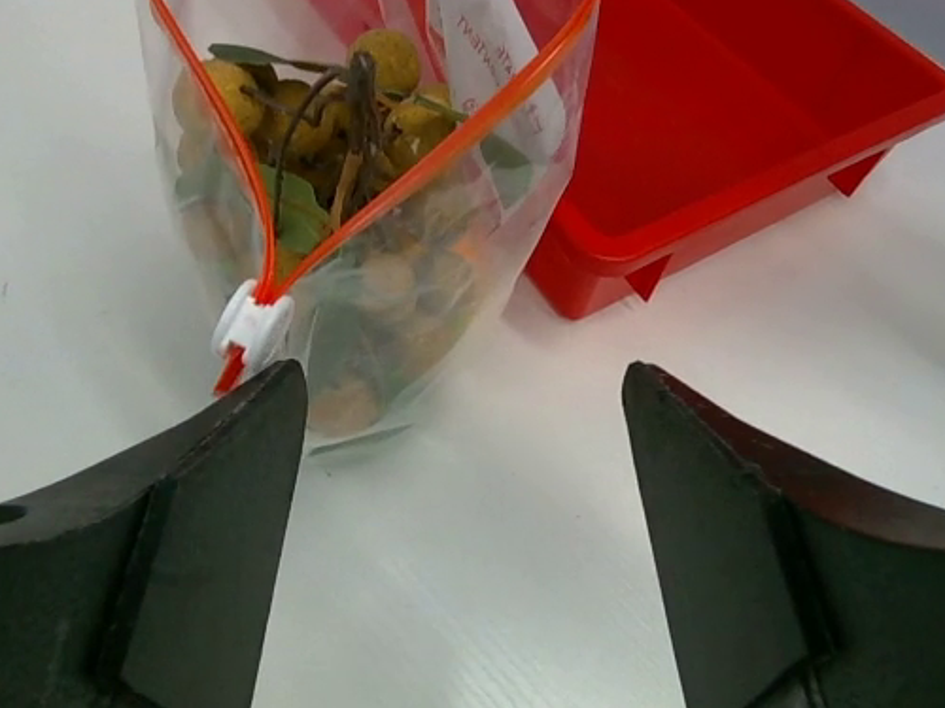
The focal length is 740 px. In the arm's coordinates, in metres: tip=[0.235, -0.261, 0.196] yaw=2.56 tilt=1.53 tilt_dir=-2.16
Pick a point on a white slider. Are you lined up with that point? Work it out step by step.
White slider: at (254, 325)
Where the gripper would land if lowered vertically: (415, 621)
Error right in the image ≈ -0.045 m
Error up in the image ≈ 0.010 m
Image right, in the arm's axes = (cos(yaw), sin(yaw)) = (cos(2.56), sin(2.56)) = (-0.836, 0.549)
Image up, in the arm's axes = (-sin(yaw), cos(yaw)) = (-0.549, -0.836)
Move = error right × image right + error up × image up = -0.045 × (-0.836, 0.549) + 0.010 × (-0.549, -0.836) = (0.032, -0.033) m
Target = tip + move = (0.235, -0.261) + (0.032, -0.033) = (0.267, -0.294) m
Length of the move = √(0.032² + (-0.033)²) = 0.046 m
Lined up (within 0.02 m)? 0.046 ≥ 0.02, so no
